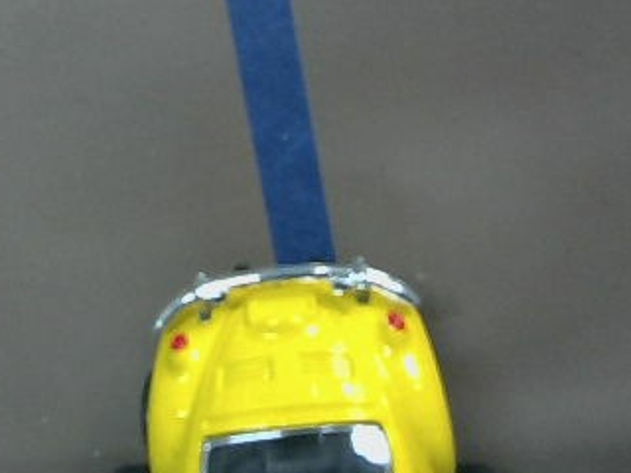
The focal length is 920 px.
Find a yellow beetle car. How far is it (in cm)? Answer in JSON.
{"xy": [298, 412], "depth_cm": 12.9}
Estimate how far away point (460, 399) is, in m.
0.15
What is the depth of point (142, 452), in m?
0.17
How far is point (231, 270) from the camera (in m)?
0.16
